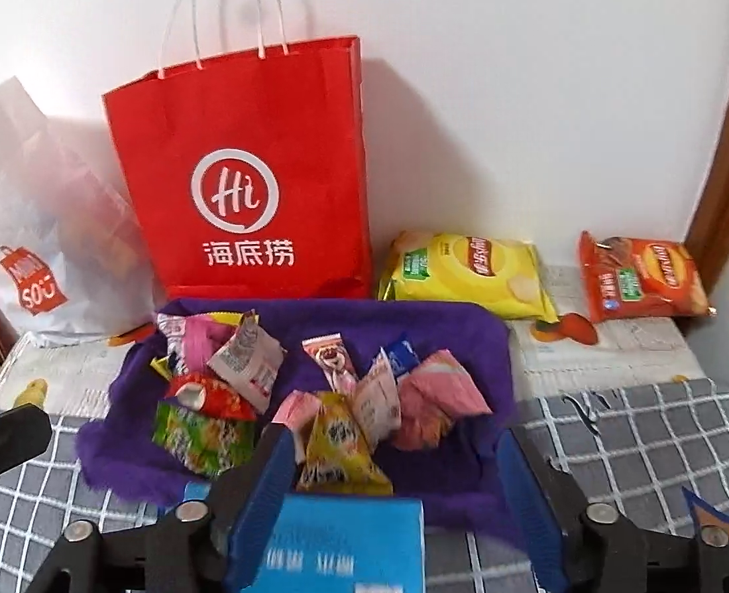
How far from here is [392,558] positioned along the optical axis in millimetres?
188

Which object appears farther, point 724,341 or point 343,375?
point 724,341

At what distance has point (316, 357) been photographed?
361mm

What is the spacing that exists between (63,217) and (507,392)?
44.6 centimetres

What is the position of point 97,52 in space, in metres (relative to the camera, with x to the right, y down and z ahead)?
(-0.305, -0.279, 0.325)

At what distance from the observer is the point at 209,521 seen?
70 mm

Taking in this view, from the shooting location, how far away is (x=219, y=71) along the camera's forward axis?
270mm

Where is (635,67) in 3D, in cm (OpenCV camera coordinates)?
(29.1, -26.4, 32.7)

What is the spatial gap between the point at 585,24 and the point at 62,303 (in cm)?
63.5

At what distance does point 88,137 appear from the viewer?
390mm

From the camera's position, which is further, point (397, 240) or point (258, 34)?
point (397, 240)

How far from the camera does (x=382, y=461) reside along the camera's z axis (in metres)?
0.291

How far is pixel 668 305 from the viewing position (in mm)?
398

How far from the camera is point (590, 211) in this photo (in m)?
0.451

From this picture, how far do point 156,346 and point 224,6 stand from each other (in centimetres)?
34.5

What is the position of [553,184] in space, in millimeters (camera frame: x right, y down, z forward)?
(219, -137, 435)

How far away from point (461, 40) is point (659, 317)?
0.399m

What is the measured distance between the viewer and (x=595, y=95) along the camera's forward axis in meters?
0.358

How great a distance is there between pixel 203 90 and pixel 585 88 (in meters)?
0.377

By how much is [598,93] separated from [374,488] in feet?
1.470

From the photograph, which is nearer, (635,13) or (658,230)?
(635,13)
